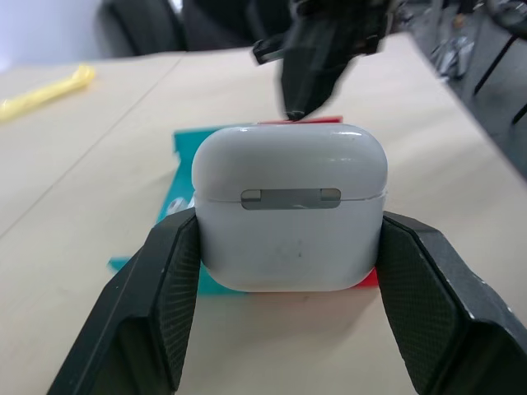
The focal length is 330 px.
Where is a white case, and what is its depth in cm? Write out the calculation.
Pixel: (288, 206)
Opposite edges: (195, 209), (382, 206)
Apparent size = sqrt((382 - 195)**2 + (209 - 206)**2) = 187 px
Physical size ~ 5.1 cm
Depth = focal length * physical size / apparent size = 330 * 5.1 / 187 = 9.0 cm
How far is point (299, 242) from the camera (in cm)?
8.7
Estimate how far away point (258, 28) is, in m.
0.87
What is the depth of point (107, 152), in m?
0.40
